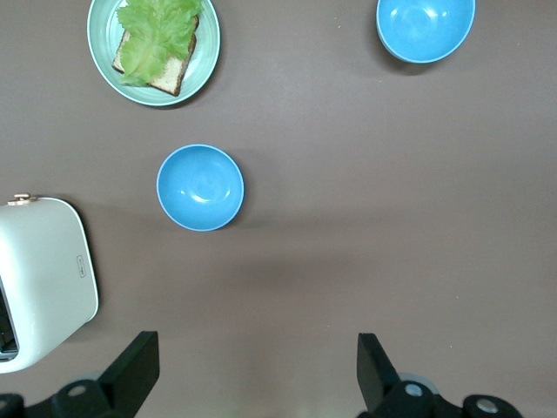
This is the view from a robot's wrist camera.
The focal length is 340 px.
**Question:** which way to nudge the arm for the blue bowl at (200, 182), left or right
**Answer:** The blue bowl at (200, 182) lies to the gripper's left.

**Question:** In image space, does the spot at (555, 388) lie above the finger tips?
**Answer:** No.

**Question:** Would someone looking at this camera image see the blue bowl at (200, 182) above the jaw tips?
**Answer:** Yes.

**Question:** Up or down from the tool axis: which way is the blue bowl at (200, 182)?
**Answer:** In the gripper's frame, the vertical direction toward the blue bowl at (200, 182) is up.

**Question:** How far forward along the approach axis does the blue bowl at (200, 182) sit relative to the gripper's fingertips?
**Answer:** The axial distance from the jaws to the blue bowl at (200, 182) is 0.402 meters.

